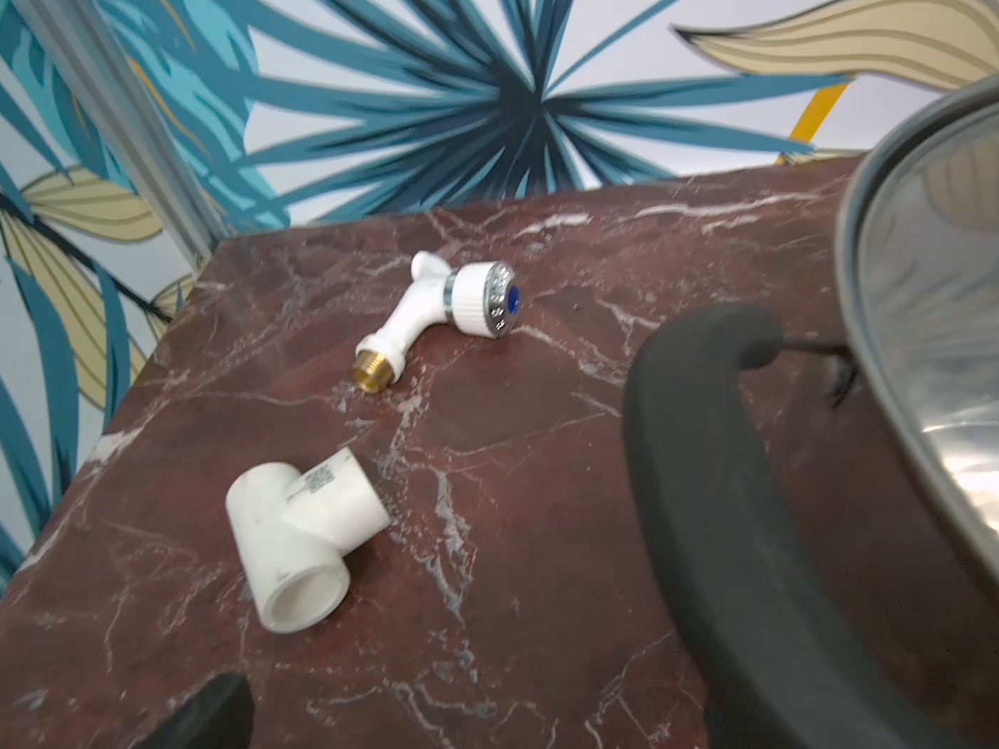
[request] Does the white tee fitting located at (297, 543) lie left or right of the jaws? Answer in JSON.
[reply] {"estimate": "left"}
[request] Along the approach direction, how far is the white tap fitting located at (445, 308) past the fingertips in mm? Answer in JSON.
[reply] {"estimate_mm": 211}
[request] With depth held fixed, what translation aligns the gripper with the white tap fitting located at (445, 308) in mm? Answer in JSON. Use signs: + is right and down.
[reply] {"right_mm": -18, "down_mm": -18}
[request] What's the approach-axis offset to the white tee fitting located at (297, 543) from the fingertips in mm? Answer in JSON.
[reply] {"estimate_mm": 81}
